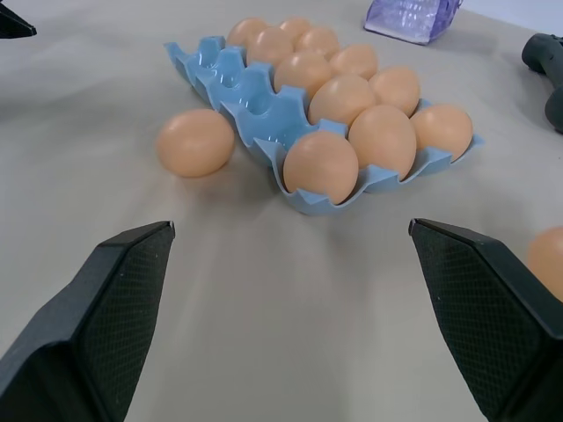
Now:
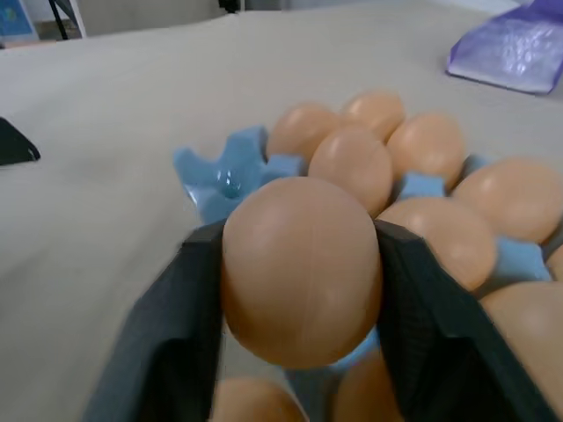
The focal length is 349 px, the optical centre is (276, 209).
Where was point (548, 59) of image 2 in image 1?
[427, 19]
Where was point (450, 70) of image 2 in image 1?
[366, 26]
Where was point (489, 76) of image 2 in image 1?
[391, 30]
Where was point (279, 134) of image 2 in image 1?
[230, 37]
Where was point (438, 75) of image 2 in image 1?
[359, 30]
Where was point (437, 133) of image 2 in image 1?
[324, 38]
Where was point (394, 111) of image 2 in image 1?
[303, 28]
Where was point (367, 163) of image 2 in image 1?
[278, 46]
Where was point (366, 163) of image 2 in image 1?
[278, 46]
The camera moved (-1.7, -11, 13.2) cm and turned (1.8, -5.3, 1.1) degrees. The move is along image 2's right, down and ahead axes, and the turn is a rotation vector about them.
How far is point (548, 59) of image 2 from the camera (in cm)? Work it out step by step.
Same point in image 1: (427, 19)
Lens distortion: small
Without the rotation = (427, 19) rotated by (-1.8, 5.3, -1.1) degrees = (460, 22)
Shift in x = 460 - 548 = -88 px
Pixels from centre = 460 - 276 = 184 px
Depth = (focal length * move right - pixels from centre * move ahead) / shift = (349 * (-1.7) - 184 * 13.2) / (-88) = (-593.3 - 2428.8) / (-88) = -3022.1 / (-88) = 34.3 cm
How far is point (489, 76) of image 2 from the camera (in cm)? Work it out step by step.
Same point in image 1: (391, 30)
Lens distortion: small
Without the rotation = (391, 30) rotated by (-1.8, 5.3, -1.1) degrees = (422, 35)
Shift in x = 422 - 489 = -67 px
Pixels from centre = 422 - 276 = 146 px
Depth = (focal length * move right - pixels from centre * move ahead) / shift = (349 * (-1.7) - 146 * 13.2) / (-67) = (-593.3 - 1927.2) / (-67) = -2520.5 / (-67) = 37.6 cm
